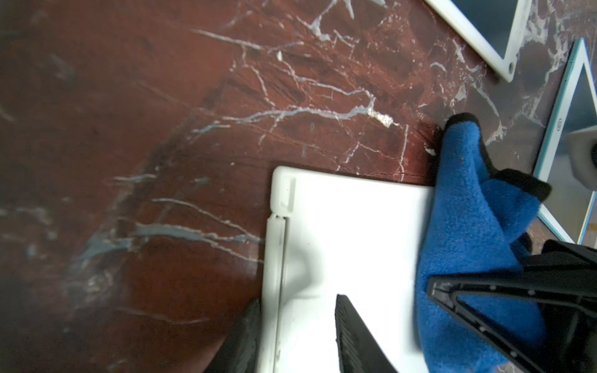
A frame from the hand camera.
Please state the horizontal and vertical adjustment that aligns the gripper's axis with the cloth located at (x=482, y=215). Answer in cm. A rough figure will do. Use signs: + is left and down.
(-10, -2)
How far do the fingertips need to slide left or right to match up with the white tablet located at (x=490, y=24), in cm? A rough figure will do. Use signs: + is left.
-14
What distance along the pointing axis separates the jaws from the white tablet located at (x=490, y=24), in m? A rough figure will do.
0.12
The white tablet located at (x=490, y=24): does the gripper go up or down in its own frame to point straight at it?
up
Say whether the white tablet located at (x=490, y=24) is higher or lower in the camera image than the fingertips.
higher
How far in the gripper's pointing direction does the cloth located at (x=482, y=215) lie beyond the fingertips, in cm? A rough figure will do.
4
